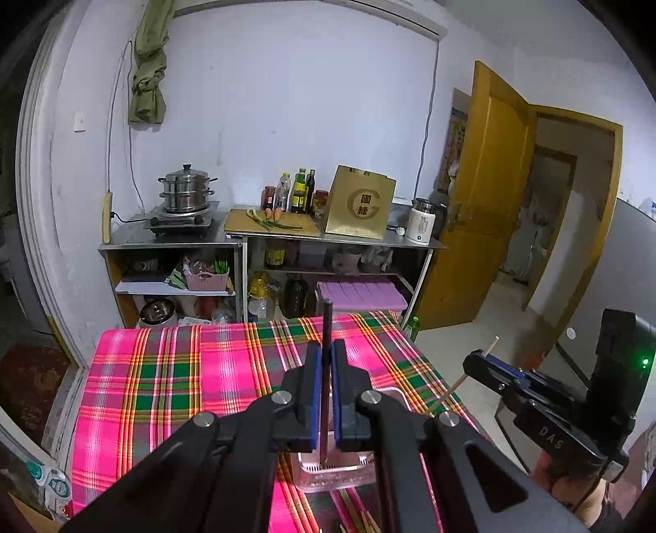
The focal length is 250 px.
Estimate the true distance between the gold bag at pixel (361, 203) and the steamer pot at pixel (187, 193). Answer in cm. Leave out the unit.
81.0

How far into the scene is the yellow door at pixel (472, 197), counting from the camera in cm? Leave out the unit.
130.4

Camera distance of the gold bag at pixel (361, 203) in cm? Leave out the unit.
110.0

Estimate, in the real 3D scene, the distance from the yellow door at pixel (472, 197) to the cutting board at pixel (301, 221). Answer in cm. Leave out the unit.
105.3

What's the z-distance of the spot at (210, 156) from the camera in cm? Leave out the unit.
119.6

Which of these two is further from the camera: the spot at (338, 362), the pale pink holder at pixel (332, 476)?
pale pink holder at pixel (332, 476)

